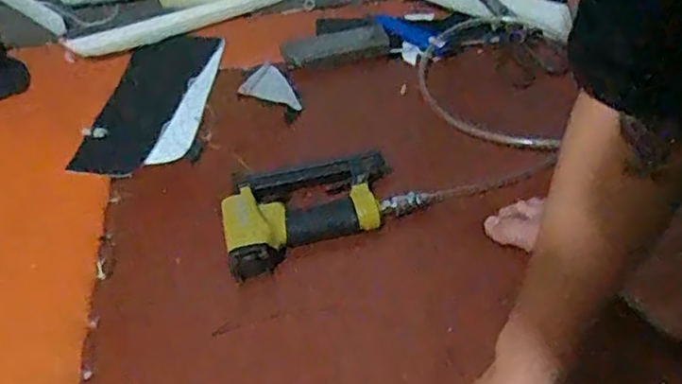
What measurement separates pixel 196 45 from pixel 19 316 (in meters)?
0.45

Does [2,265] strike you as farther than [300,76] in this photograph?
No

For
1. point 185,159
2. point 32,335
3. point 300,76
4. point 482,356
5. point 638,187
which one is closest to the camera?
point 638,187

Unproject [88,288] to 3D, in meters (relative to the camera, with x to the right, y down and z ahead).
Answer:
(-0.278, 0.105, 0.717)

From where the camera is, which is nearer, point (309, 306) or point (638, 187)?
point (638, 187)

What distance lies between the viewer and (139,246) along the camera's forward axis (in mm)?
724

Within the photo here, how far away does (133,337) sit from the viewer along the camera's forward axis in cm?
64.5

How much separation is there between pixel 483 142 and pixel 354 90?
196mm

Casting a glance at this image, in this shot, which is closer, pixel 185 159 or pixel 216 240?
pixel 216 240

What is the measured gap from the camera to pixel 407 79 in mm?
899

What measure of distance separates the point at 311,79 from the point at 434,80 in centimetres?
17.4

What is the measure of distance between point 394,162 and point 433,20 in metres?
0.30

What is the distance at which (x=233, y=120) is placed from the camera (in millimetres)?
846

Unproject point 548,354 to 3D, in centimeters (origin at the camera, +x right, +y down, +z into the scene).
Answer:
(14.5, 11.3, 45.7)

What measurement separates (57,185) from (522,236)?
543 mm

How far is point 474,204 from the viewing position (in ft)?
2.40

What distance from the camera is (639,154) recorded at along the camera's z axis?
1.420ft

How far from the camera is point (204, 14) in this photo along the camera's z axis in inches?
38.72

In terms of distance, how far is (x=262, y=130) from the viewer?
83.8 centimetres

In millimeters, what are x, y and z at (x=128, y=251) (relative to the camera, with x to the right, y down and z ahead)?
(-234, 65, 719)

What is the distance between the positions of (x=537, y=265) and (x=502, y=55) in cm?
52.5

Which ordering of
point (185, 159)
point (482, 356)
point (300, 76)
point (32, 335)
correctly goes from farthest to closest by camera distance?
point (300, 76), point (185, 159), point (32, 335), point (482, 356)

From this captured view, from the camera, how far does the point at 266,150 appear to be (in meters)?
0.83
